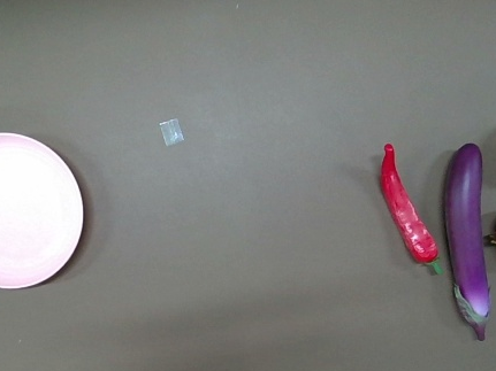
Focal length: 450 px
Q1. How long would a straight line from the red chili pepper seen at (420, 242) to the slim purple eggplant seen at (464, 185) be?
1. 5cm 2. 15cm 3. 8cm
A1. 3. 8cm

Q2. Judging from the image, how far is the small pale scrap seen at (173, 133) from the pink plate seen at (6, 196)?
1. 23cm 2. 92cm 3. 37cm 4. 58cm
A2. 1. 23cm

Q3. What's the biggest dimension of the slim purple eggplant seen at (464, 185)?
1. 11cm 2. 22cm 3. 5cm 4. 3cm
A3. 2. 22cm

